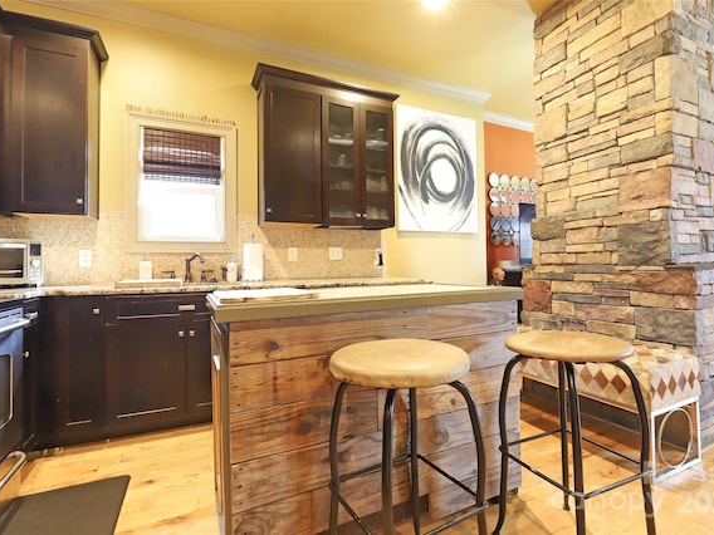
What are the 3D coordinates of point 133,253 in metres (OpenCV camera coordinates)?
(-1.67, -0.11, 2.82)

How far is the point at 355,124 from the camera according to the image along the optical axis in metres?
3.22

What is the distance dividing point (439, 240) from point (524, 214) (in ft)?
5.35

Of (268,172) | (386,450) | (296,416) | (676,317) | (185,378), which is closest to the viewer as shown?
(386,450)

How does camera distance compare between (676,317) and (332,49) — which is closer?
(676,317)

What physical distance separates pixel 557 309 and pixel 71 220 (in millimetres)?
3533

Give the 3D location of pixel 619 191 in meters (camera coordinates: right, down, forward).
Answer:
(1.67, -0.48, 2.26)

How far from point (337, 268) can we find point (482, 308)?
6.86 ft

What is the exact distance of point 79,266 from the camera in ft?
8.78

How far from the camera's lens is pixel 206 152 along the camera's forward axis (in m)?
3.03

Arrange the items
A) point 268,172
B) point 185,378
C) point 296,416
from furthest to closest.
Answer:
point 268,172, point 185,378, point 296,416

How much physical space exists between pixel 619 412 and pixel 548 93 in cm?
233

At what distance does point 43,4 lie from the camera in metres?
2.65

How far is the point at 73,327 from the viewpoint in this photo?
221 cm

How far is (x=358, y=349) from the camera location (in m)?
1.15

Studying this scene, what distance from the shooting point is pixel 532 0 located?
268 cm

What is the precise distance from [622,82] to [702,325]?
5.03ft

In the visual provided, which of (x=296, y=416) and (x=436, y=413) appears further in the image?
(x=436, y=413)

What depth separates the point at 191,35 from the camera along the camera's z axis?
9.86 feet

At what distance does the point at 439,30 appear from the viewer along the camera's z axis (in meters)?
3.06

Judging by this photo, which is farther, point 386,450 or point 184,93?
point 184,93

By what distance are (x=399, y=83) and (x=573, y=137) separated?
1.93 metres

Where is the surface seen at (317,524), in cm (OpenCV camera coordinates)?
(-13, 86, 123)
